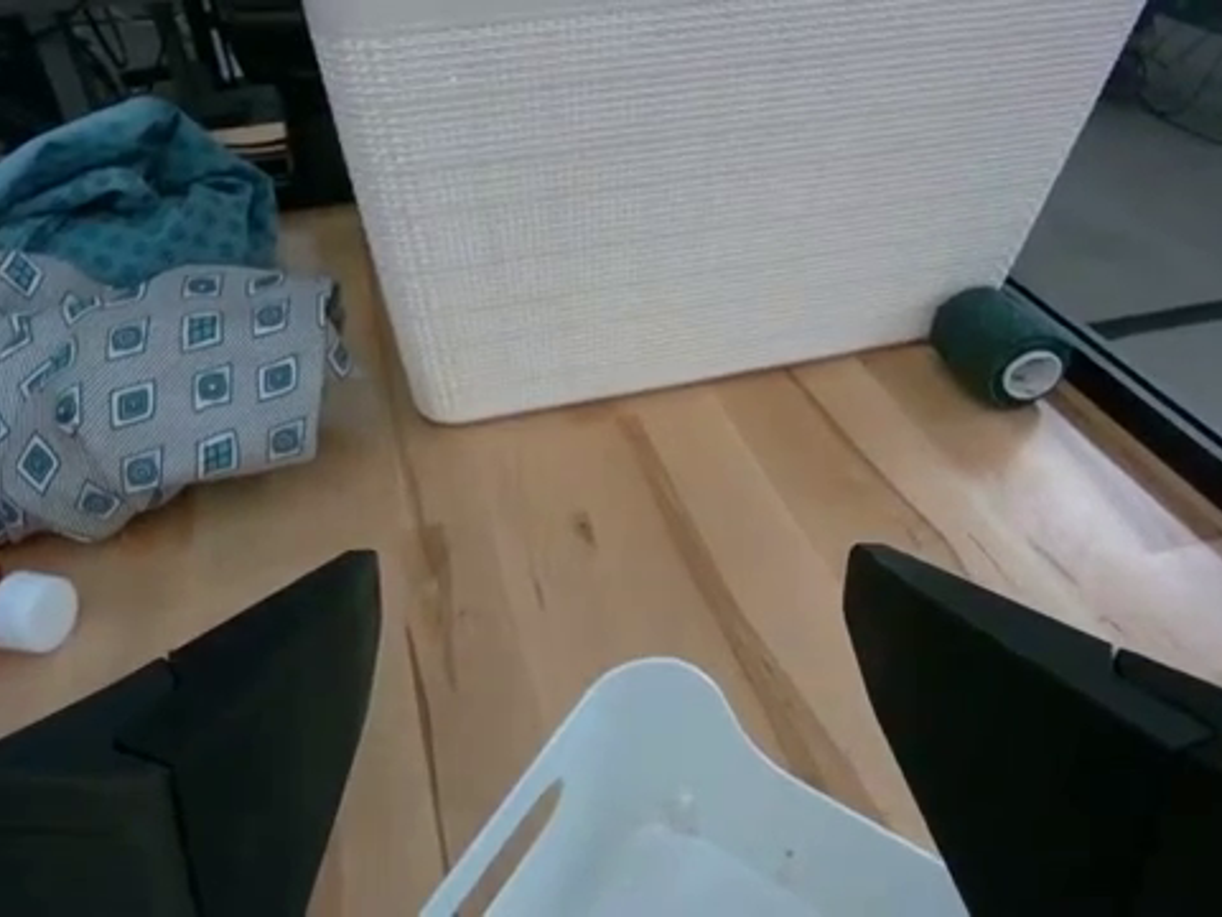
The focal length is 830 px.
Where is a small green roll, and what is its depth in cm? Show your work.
Pixel: (999, 342)
Opposite edges: (945, 304), (1051, 388)
Size in pixels = √((1051 - 945)² + (388 - 304)²) = 135 px
Actual size ≈ 6.7 cm
Distance = focal length × actual size / size in pixels = 830 × 6.7 / 135 = 41.2 cm
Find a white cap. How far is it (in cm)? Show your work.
Pixel: (31, 612)
Opposite edges: (24, 650), (37, 575)
Size in pixels = √((37 - 24)² + (650 - 575)²) = 76 px
Actual size ≈ 2.9 cm
Distance = focal length × actual size / size in pixels = 830 × 2.9 / 76 = 31.7 cm
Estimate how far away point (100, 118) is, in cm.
46.1
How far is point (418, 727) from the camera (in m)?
0.302
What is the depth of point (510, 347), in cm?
39.4
